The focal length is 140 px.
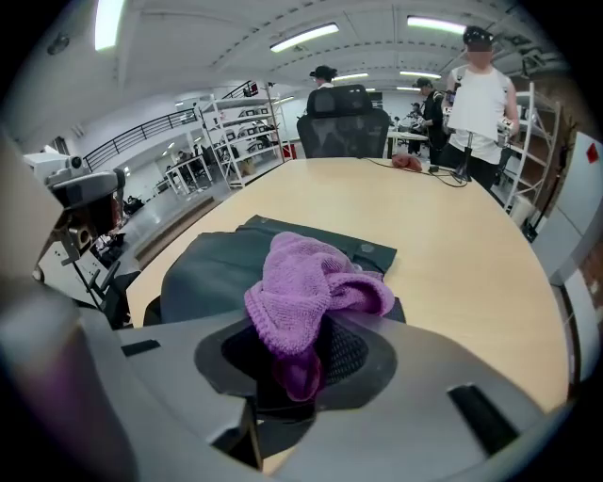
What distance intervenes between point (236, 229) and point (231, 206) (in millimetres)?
201

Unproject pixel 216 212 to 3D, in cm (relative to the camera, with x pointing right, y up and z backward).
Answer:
(-29.0, 8.6, -45.2)

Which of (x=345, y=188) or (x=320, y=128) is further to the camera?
(x=320, y=128)

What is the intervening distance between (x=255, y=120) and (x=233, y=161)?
1315mm

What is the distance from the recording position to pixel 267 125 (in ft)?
9.66

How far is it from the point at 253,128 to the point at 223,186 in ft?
5.13

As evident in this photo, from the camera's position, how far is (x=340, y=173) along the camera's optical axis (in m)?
0.52

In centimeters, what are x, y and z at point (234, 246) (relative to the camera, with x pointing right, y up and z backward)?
(-11.1, -1.6, -23.0)

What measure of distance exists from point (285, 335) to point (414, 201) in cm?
40.6

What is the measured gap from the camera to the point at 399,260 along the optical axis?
7.67 inches

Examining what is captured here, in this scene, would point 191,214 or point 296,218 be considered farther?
point 191,214

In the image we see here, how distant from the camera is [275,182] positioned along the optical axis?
55.8 cm

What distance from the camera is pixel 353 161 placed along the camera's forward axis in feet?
2.06

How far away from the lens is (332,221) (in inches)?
11.66

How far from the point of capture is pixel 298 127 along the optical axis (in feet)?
2.38

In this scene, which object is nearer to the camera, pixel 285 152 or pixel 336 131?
pixel 336 131

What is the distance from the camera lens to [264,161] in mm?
3847
